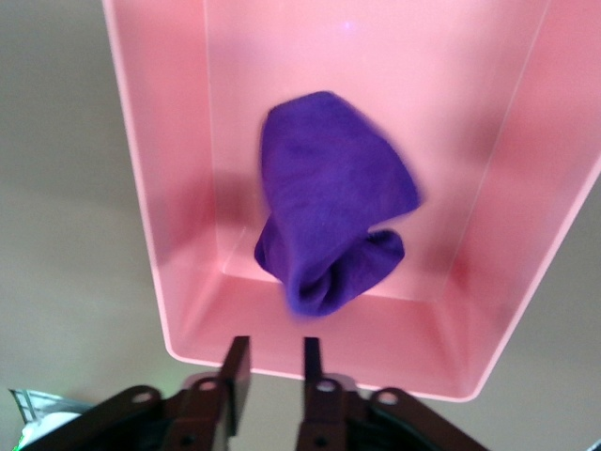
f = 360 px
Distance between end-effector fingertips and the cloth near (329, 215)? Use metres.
0.116 metres in a straight line.
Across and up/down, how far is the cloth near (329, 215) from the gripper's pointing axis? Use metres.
Move 0.030 metres to the right and 0.057 metres up.
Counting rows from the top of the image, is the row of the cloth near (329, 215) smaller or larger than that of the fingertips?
The row number is smaller for the cloth near (329, 215).
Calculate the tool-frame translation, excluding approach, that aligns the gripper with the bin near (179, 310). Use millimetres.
The alignment correction needed for the bin near (179, 310) in the gripper's own frame is 86 millimetres to the left and 22 millimetres down.
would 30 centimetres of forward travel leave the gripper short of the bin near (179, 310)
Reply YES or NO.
NO
